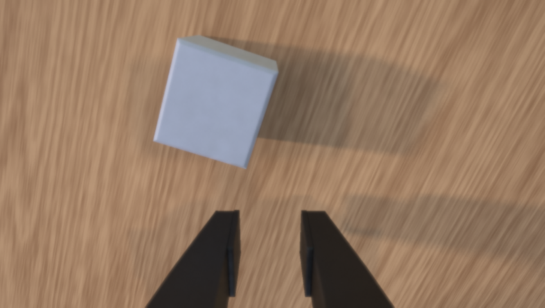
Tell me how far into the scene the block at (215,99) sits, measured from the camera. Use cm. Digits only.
9.9
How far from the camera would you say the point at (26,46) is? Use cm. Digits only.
12.6
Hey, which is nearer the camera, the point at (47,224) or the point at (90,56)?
point at (90,56)
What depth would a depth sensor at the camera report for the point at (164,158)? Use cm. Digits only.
14.1
